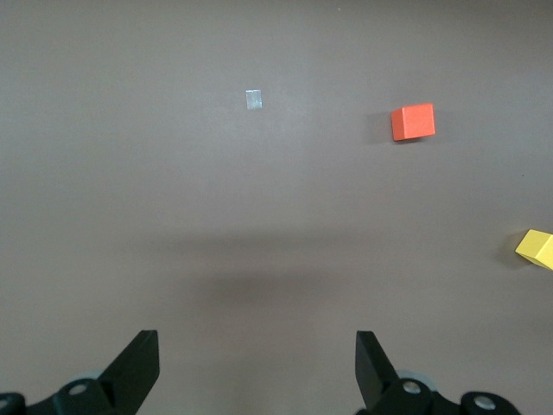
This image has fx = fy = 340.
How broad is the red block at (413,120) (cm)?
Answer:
Roughly 6.1 cm
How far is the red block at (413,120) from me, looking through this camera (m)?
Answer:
Roughly 0.513 m
